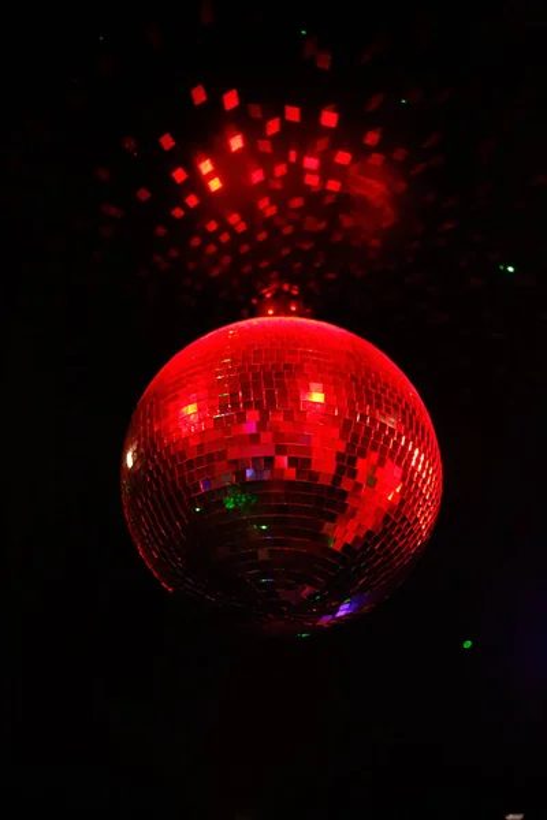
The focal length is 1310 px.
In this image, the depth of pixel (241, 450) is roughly 1.6m.
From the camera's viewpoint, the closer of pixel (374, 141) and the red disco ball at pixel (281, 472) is the red disco ball at pixel (281, 472).
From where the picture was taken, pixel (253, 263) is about 2.1m away.
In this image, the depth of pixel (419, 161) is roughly 2.0m.
